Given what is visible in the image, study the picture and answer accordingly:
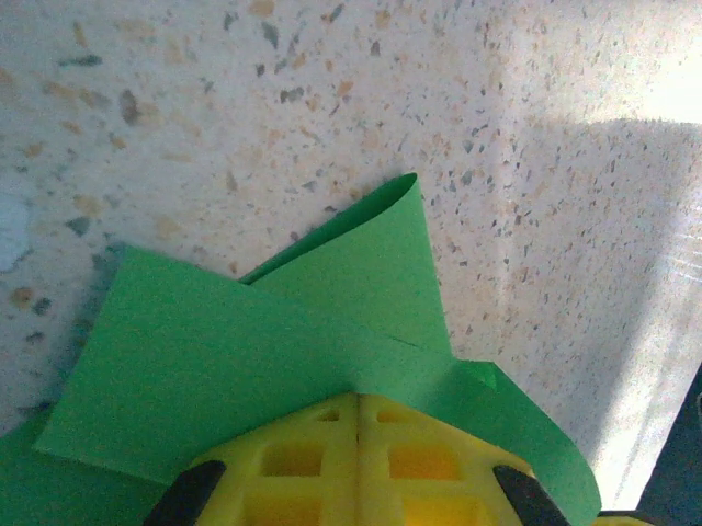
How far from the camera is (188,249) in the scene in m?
0.06

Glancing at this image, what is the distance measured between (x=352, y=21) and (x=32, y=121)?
4.5cm

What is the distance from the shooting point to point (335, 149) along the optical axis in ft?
0.23

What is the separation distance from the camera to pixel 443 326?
0.10 m

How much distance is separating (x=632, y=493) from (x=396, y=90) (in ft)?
1.82

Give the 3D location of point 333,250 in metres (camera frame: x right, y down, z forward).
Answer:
(-0.003, -0.002, 0.075)

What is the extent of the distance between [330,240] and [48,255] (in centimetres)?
4.0

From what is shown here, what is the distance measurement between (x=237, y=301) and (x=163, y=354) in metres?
0.01

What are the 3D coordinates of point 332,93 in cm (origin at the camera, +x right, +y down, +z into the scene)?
(-0.3, -2.6, 6.6)

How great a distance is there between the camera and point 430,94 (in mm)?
80

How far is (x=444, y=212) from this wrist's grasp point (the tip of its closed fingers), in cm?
4.9

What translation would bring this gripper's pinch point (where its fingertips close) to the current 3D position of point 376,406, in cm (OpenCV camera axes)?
(0.4, -0.7, -1.1)

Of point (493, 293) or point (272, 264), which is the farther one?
point (493, 293)

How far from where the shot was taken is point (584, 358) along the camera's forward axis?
19.3cm

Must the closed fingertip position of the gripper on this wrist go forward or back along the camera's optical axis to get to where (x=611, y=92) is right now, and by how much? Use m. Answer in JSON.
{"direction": "forward", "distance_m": 0.036}

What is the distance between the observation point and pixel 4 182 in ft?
0.14

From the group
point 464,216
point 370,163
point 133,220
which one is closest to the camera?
point 133,220

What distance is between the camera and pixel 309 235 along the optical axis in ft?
0.23

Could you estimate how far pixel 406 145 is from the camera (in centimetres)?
8.0

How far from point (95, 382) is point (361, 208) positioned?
0.05 metres

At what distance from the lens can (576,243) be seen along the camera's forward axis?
14.7 centimetres

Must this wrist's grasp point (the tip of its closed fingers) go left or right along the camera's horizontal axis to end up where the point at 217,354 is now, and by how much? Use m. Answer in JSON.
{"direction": "left", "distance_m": 0.022}

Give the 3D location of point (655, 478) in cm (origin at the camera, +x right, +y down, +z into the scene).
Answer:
(40.2, 28.5, 55.8)

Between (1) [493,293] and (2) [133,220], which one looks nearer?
(2) [133,220]

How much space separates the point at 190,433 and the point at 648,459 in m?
0.55

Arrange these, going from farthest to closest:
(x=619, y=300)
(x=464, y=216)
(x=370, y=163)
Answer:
(x=619, y=300) > (x=464, y=216) > (x=370, y=163)

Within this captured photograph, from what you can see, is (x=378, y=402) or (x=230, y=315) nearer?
(x=230, y=315)
